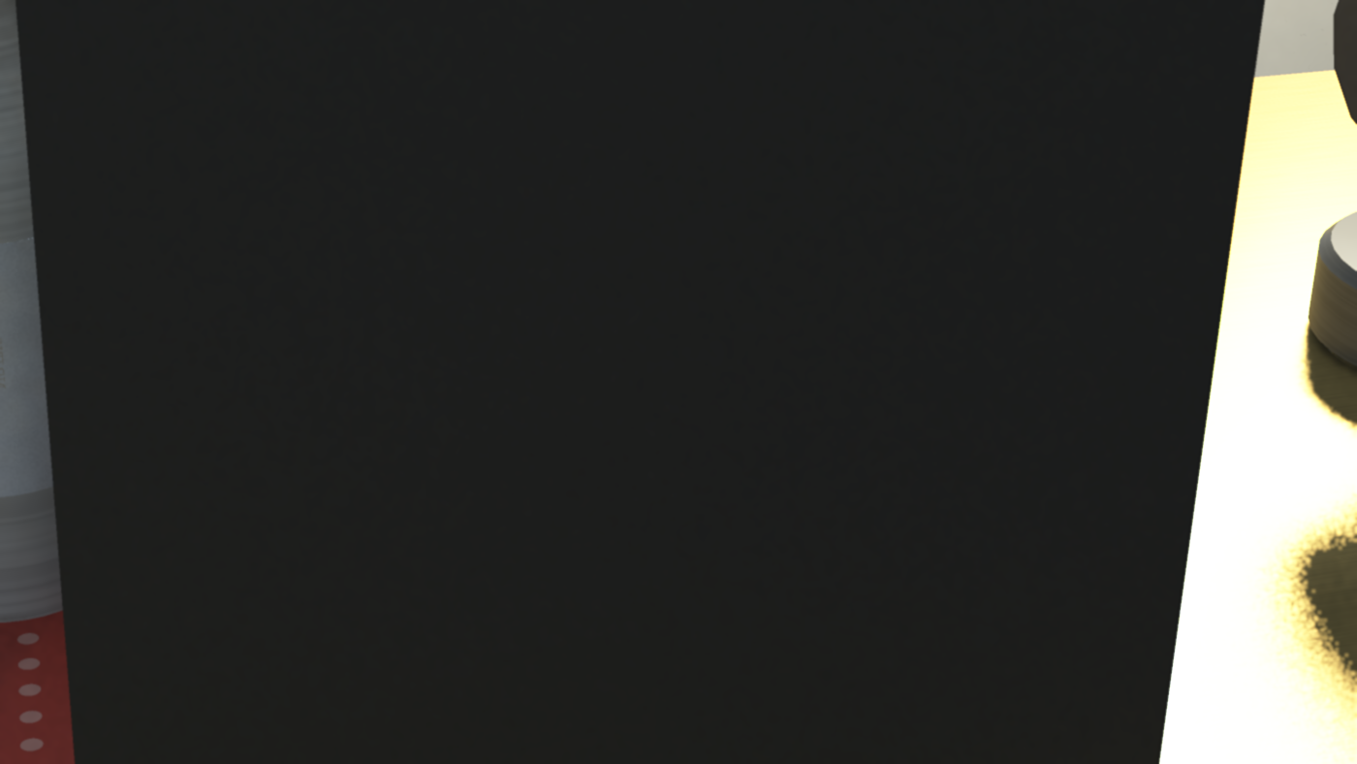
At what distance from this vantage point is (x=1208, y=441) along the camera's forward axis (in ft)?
2.896

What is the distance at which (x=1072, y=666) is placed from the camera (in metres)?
0.660

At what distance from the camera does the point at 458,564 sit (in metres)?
0.641

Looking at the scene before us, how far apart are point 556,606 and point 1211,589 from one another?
240mm

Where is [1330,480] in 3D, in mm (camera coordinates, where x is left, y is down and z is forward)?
(-210, 32, 861)

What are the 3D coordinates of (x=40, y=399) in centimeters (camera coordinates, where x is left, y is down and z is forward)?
(17.4, 0.5, 72.7)

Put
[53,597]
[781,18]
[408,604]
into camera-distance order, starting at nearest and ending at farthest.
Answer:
[781,18]
[408,604]
[53,597]

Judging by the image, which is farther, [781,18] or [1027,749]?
[1027,749]

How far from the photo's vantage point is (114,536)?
24.97 inches

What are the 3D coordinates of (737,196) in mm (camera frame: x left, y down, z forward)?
(-13, -42, 601)

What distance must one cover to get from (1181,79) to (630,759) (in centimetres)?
21.7

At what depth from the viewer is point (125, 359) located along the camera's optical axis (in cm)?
61.4

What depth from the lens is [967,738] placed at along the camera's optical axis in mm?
668

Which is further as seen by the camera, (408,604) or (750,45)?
(408,604)

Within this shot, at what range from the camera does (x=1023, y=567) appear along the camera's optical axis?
647 millimetres

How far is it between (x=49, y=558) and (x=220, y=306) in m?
0.171

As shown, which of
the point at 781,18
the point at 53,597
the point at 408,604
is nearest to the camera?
the point at 781,18

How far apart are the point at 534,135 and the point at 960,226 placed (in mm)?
99

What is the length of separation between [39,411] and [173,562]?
111 mm

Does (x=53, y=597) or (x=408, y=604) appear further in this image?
(x=53, y=597)

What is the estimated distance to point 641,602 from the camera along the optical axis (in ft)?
2.124

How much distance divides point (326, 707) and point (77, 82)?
16.9 cm

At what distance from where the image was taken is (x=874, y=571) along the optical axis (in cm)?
64.6
